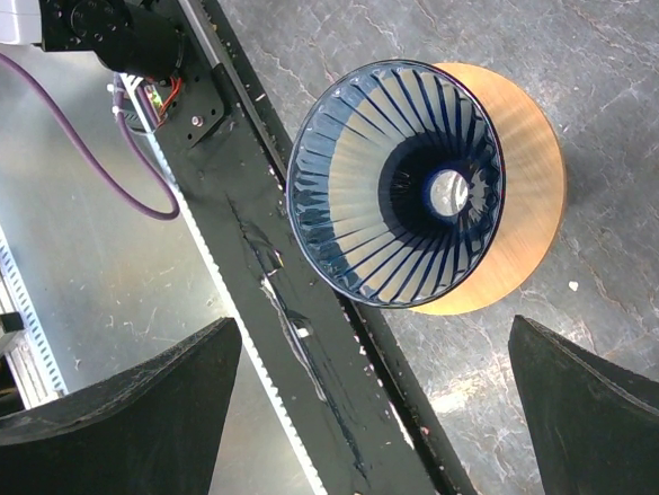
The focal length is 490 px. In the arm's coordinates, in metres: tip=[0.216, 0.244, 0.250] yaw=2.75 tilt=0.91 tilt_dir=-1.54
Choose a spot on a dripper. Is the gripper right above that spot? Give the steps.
Dripper: at (355, 214)
Where the gripper would land: (429, 307)
Gap right in the picture ≈ -0.052 m
Gap up in the picture ≈ 0.038 m
Picture right, in the arm's axes = (cos(yaw), sin(yaw)) = (cos(2.75), sin(2.75)) = (-0.924, 0.382)
Picture up, in the arm's axes = (-sin(yaw), cos(yaw)) = (-0.382, -0.924)
Move = gap right × picture right + gap up × picture up = -0.052 × (-0.924, 0.382) + 0.038 × (-0.382, -0.924) = (0.034, -0.055) m
New position = tip + move = (0.216, 0.244) + (0.034, -0.055) = (0.250, 0.189) m
Distance to move = √(0.034² + (-0.055)²) = 0.065 m
Lined up (within 0.02 m)? 0.065 ≥ 0.02, so no
